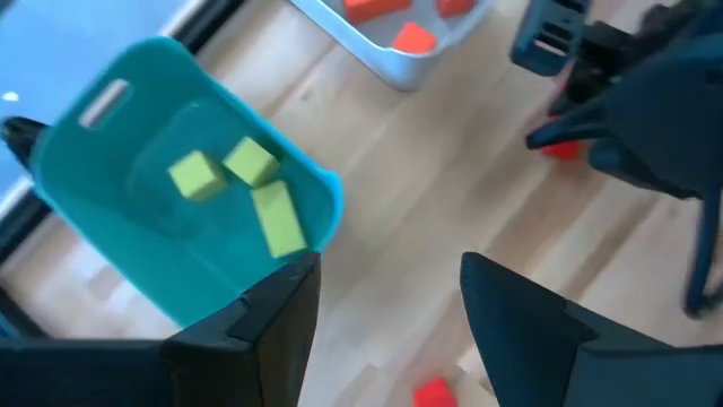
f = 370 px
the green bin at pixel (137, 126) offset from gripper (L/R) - 20.4 cm to the left
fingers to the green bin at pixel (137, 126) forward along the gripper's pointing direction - 21.7 cm
